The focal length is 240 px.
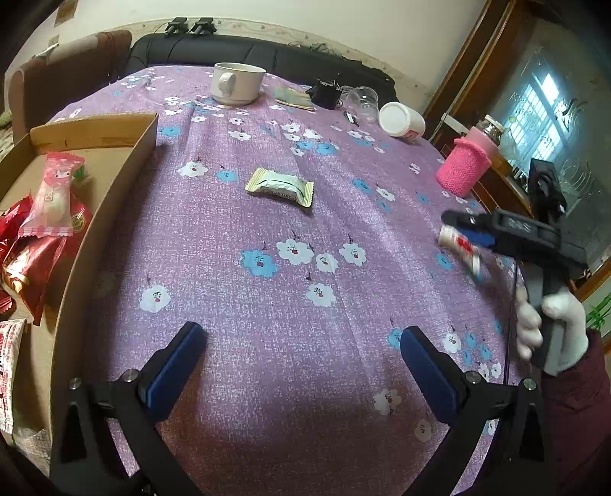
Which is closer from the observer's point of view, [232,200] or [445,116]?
[232,200]

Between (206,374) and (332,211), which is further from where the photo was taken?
(332,211)

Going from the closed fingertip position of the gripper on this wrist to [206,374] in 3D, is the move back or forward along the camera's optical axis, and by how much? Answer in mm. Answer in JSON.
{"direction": "back", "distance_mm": 32}

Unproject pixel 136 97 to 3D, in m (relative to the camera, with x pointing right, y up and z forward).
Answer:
(-0.267, 0.259, 0.239)

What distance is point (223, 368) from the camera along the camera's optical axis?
4.07 inches

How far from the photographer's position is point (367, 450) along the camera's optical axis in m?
0.10

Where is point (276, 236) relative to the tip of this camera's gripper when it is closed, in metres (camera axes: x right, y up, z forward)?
(-0.019, 0.050, 0.037)

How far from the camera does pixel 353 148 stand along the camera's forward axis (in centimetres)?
31.7

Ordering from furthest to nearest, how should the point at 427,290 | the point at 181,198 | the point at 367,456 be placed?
1. the point at 427,290
2. the point at 181,198
3. the point at 367,456

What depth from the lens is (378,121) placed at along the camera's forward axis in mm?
459

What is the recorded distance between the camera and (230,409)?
92 mm

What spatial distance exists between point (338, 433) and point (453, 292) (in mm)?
177

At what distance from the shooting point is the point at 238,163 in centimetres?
20.5

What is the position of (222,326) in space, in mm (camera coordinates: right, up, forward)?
(-43, -36, 117)

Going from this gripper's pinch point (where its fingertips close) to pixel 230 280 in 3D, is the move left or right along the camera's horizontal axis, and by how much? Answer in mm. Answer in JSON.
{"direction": "left", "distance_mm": 43}

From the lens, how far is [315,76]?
1.06 m

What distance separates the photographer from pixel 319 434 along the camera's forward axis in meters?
0.10

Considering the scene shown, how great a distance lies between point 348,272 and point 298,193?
0.07 metres

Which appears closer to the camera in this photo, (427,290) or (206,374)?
(206,374)

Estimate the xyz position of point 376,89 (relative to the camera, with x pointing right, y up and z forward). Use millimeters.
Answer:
(462, 1063, 1149)

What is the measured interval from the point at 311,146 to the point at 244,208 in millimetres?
145

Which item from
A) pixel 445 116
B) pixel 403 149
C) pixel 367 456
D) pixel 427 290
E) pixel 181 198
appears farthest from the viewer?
pixel 445 116

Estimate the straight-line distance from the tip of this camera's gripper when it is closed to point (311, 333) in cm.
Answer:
1.1

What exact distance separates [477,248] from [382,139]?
10.89 inches

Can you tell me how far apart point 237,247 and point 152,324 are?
0.241ft

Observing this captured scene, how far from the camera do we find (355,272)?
17.3 cm

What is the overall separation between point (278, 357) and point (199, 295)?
5.6 centimetres
